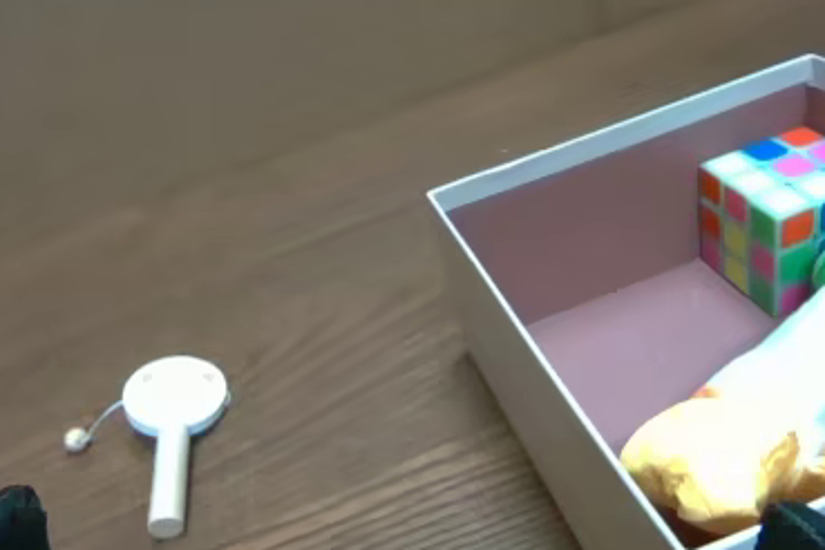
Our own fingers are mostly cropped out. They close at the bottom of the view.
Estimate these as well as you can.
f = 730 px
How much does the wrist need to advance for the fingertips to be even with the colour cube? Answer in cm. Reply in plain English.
I'd say 22.0 centimeters.
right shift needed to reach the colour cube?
Yes
